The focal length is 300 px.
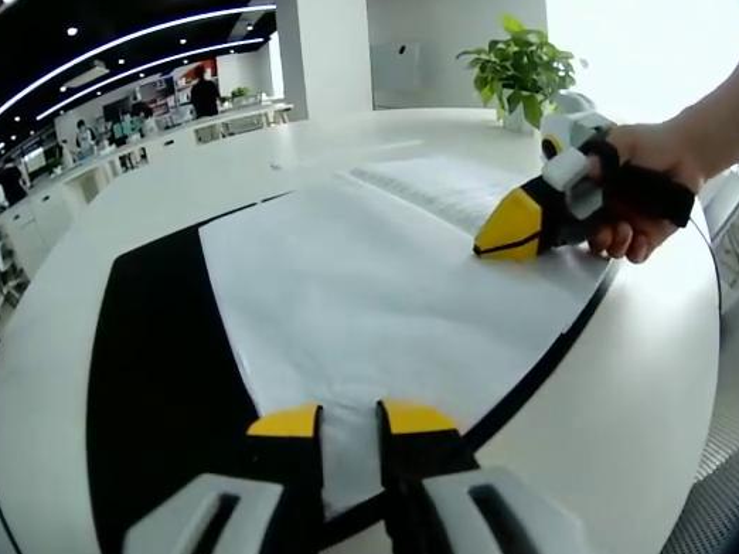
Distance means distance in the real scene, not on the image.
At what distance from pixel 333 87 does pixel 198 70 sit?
383.7 centimetres

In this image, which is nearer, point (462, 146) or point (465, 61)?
point (462, 146)

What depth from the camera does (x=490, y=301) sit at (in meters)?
0.166

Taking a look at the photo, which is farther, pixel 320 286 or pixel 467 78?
pixel 467 78

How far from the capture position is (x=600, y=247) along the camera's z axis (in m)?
0.174

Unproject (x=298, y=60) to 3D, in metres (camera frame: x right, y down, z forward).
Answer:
(-0.631, -2.016, 2.181)

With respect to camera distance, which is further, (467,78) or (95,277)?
(467,78)

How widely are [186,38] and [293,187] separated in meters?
6.710

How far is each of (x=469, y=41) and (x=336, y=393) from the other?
312.4 cm

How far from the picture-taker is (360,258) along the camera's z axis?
21.1 centimetres

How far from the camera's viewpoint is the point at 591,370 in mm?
129

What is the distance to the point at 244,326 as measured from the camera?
6.50 inches

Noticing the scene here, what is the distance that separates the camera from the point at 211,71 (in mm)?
4475

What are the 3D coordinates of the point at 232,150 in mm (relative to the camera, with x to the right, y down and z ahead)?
(-323, -301, 612)

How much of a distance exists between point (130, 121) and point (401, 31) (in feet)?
15.189

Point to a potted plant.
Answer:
(518, 67)

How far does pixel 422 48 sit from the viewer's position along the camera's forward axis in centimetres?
246.2

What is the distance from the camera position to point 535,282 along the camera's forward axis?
0.175 m
